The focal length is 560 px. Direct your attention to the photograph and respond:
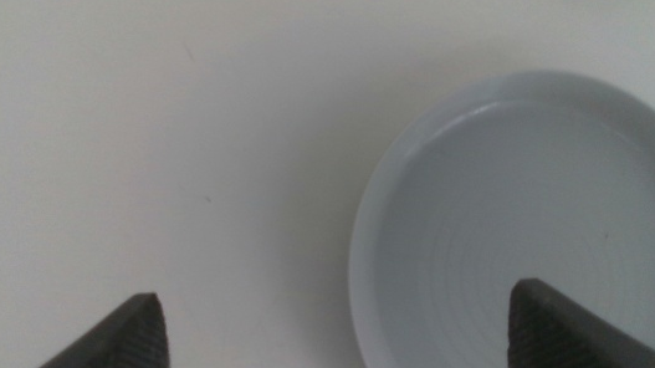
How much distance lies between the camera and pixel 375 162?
0.255m

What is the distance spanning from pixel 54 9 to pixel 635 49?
11.19 inches

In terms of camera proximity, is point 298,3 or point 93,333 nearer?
point 93,333

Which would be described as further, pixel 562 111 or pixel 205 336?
pixel 562 111

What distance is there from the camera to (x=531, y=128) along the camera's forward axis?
0.840ft

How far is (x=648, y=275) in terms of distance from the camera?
258mm

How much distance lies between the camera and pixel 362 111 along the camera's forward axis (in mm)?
261

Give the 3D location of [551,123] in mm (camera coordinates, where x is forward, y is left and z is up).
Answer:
(255, -101, 27)

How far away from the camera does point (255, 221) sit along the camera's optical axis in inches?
9.53

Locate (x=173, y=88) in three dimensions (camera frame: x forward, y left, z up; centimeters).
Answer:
(24.7, 6.8, 4.2)

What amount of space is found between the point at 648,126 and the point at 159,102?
0.707ft

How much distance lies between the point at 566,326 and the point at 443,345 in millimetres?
146

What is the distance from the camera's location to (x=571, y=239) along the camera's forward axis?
25.5 centimetres

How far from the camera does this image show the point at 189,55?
25.2 centimetres

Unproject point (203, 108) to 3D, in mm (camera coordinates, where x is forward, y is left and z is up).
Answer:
(248, 55, 33)

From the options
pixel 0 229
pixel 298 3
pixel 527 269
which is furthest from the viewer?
pixel 298 3

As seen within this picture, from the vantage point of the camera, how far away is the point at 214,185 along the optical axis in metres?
0.242

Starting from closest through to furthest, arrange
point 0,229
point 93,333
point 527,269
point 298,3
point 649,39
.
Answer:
point 93,333, point 0,229, point 527,269, point 298,3, point 649,39

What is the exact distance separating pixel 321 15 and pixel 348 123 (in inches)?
2.18

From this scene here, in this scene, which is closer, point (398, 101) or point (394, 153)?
point (394, 153)

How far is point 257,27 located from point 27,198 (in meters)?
0.123

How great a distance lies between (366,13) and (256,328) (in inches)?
6.16

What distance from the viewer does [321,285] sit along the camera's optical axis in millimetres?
241
